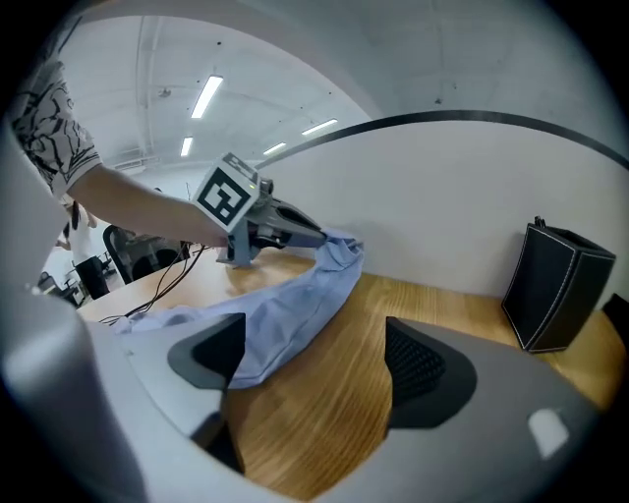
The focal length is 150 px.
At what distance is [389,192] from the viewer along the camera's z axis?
7.72 inches

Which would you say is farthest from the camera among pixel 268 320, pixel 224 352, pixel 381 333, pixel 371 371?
pixel 268 320

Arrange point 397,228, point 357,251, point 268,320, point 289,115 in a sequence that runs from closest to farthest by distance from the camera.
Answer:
point 268,320 → point 397,228 → point 357,251 → point 289,115

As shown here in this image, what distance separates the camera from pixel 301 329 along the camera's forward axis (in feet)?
0.509

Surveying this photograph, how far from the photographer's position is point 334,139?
0.216 metres

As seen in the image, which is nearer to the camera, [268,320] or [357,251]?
[268,320]

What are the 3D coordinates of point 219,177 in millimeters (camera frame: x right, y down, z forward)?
(-104, -75, 138)

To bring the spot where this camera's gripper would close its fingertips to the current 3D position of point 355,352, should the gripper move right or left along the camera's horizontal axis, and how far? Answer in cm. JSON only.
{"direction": "right", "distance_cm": 4.6}

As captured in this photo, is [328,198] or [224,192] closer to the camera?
[224,192]

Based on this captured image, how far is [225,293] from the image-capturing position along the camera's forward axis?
24.0 centimetres

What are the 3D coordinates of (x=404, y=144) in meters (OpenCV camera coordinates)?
(0.121, -0.136, 0.159)

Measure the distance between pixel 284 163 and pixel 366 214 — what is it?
0.692 feet

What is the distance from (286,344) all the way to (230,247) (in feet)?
0.525

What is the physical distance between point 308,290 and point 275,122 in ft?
17.709

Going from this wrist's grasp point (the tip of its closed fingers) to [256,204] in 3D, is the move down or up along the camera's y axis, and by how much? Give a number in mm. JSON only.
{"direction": "up", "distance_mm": 107}

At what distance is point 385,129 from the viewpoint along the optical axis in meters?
0.165

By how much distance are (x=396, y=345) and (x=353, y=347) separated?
0.261 ft

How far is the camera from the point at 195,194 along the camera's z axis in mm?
144

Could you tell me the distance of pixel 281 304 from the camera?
0.195 m

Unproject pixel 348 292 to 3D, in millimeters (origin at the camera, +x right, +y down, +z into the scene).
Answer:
(49, 67, 206)

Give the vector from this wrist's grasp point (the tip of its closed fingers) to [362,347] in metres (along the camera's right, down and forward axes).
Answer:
(0.054, 0.047, 0.019)

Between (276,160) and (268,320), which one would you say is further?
(276,160)

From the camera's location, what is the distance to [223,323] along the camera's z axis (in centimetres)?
6.2

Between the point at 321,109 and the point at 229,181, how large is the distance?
17.042ft

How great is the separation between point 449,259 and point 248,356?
0.913 feet

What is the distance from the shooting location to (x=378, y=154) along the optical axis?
18.6cm

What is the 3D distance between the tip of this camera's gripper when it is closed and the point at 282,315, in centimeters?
8.5
